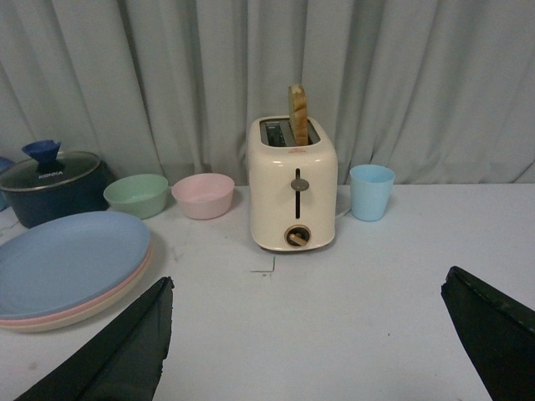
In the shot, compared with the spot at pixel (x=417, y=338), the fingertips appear higher.
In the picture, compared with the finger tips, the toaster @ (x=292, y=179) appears higher.
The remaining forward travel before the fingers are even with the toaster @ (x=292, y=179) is 12.9 inches.
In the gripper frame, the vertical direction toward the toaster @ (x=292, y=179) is down.
